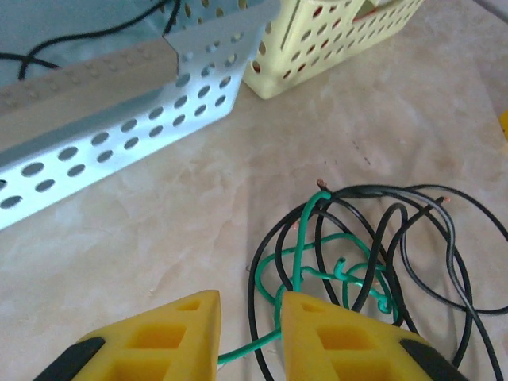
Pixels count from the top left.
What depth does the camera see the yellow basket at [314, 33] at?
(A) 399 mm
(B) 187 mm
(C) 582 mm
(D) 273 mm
B
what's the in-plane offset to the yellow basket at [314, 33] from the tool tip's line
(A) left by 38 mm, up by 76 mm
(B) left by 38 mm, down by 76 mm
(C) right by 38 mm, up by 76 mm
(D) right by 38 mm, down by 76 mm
C
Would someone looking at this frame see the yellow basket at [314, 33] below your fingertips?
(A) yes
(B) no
B
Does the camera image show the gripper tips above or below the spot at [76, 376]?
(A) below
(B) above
B
